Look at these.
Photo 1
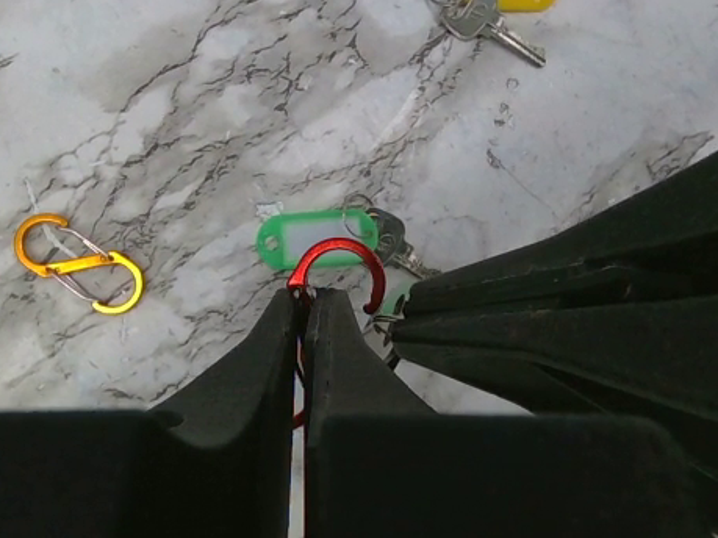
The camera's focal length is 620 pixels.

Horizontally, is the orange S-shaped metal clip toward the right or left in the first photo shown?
Left

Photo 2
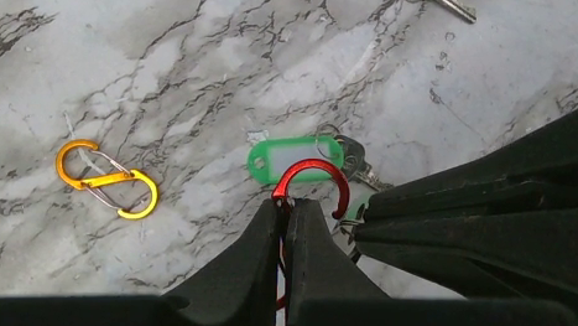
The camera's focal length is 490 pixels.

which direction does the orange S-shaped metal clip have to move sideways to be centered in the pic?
Right

